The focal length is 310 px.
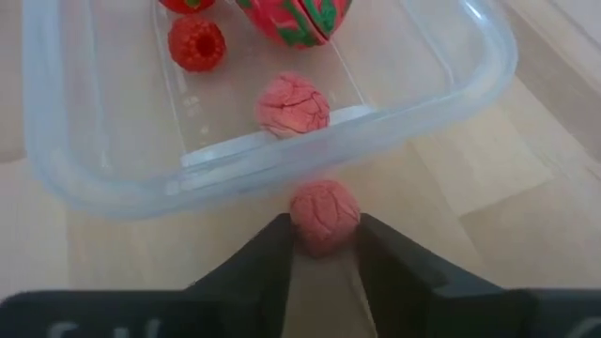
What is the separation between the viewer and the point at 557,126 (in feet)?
0.434

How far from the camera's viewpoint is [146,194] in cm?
11.8

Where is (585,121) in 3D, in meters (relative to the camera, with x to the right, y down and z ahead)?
(0.127, -0.022, 0.133)

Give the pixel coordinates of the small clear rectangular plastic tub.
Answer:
(281, 161)

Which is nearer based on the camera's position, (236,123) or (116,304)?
(116,304)

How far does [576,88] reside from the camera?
0.462 feet

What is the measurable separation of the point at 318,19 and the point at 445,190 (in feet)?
0.271

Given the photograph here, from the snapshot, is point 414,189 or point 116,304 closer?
point 116,304

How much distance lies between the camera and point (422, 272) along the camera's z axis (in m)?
0.064

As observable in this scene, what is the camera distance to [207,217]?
115mm

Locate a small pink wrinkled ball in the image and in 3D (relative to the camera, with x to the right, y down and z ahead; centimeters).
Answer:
(323, 215), at (0.8, 1.4, 9.5)

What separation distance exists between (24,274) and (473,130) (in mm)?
183

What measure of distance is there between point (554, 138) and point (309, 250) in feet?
0.383

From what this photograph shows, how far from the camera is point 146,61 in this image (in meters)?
0.148

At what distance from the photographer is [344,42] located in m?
0.153

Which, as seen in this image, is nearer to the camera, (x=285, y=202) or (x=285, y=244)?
(x=285, y=244)

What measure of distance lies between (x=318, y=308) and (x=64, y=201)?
0.106 metres

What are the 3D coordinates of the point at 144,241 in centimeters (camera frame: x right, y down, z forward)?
(-5.7, 2.6, 11.1)

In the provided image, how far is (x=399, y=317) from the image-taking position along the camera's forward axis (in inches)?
2.80
